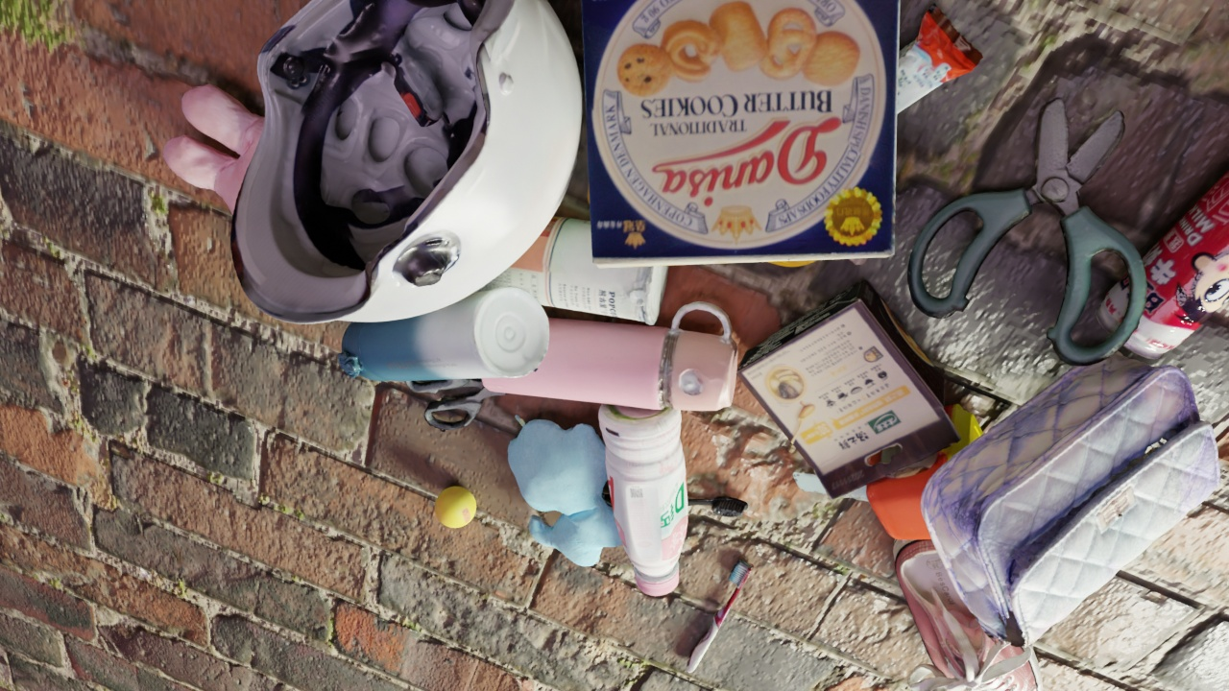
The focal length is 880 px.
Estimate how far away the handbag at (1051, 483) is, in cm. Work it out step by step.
Edges: (949, 581), (1192, 391)
Physical size ≈ 20.8 cm
Apparent size = √((1192 − 949)² + (581 − 391)²) = 308 px
Distance = focal length × physical size / apparent size = 880 × 20.8 / 308 = 59.4 cm
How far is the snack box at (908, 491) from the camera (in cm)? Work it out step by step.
Edges: (882, 526), (981, 431)
Physical size ≈ 10.5 cm
Apparent size = √((981 − 882)² + (526 − 431)²) = 137 px
Distance = focal length × physical size / apparent size = 880 × 10.5 / 137 = 67.4 cm
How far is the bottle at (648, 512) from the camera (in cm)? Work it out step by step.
Edges: (639, 408), (656, 597)
Physical size ≈ 16.3 cm
Apparent size = √((656 − 639)² + (597 − 408)²) = 190 px
Distance = focal length × physical size / apparent size = 880 × 16.3 / 190 = 75.5 cm
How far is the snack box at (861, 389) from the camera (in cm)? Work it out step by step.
Edges: (803, 315), (919, 467)
Physical size ≈ 14.3 cm
Apparent size = √((919 − 803)² + (467 − 315)²) = 191 px
Distance = focal length × physical size / apparent size = 880 × 14.3 / 191 = 65.9 cm
